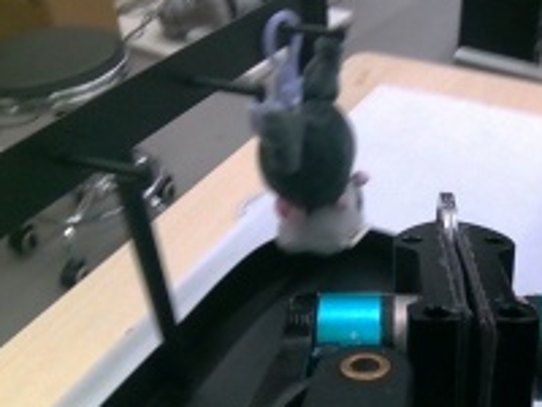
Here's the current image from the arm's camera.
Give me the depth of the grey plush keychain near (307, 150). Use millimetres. about 329 mm
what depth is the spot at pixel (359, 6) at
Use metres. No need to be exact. about 2.73 m
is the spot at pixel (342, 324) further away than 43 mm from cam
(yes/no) yes
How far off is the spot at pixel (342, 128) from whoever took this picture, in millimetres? about 341 mm
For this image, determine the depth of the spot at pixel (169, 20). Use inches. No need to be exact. about 98 in
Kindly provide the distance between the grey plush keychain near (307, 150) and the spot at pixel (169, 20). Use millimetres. about 2289 mm
